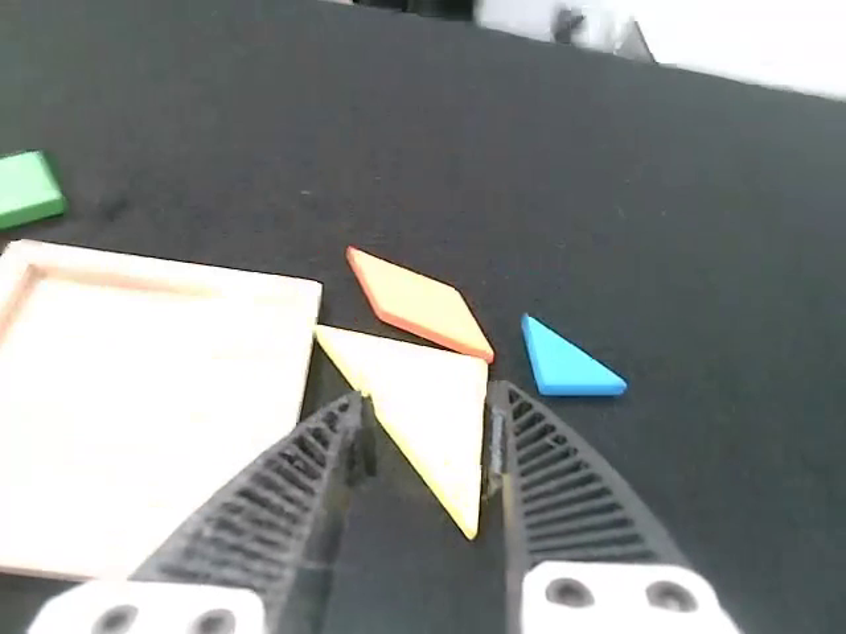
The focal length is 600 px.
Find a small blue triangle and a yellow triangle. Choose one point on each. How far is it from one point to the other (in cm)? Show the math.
Small blue triangle: pixel (569, 363), depth ≈ 23.9 cm
Yellow triangle: pixel (423, 403), depth ≈ 22.3 cm
Difference in the image plane ≈ 6.0 cm
Depth difference = 23.9 − 22.3 = 1.6 cm
Total distance = √(difference in the image plane² + depth difference²) = √(6.0² + 1.6²) = 6.2 cm
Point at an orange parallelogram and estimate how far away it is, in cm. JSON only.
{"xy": [417, 317], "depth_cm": 24.3}
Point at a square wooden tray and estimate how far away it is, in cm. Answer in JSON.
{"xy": [159, 288], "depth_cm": 23.6}
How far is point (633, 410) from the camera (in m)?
0.240
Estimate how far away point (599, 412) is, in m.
0.237
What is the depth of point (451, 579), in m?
0.194
